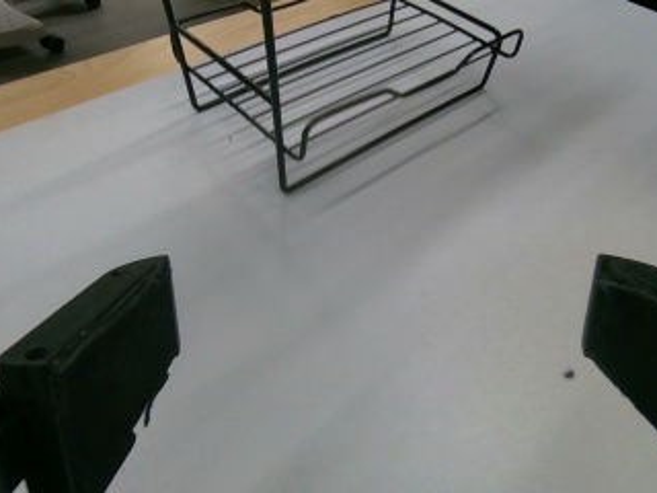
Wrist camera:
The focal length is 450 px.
> From the camera, how far is the surface at (378, 454) (cm)? A rough figure will do.
18
> Please compute the straight-line distance between the surface at (7, 25) and the surface at (276, 403). In cm, please. A rough figure will do.
172
> between the surface at (7, 25) and the surface at (276, 403) which is further from camera
surface at (7, 25)
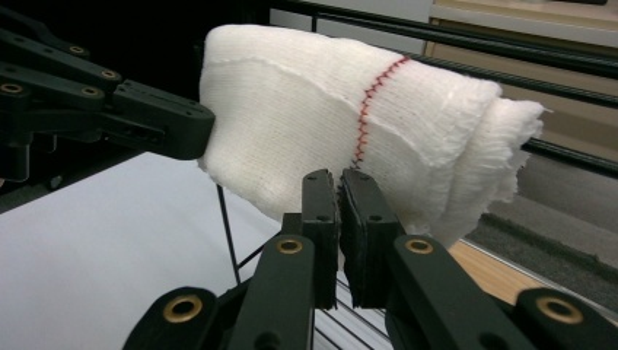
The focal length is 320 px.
> From the camera, how far is the surface at (601, 295) (cm)? A rough figure will do.
103
> Please compute the straight-line distance between the surface at (601, 295) and the surface at (280, 25). In cm, please. A rough figure will do.
168
> between the surface at (280, 25) and the surface at (414, 67) which is further from camera
surface at (280, 25)
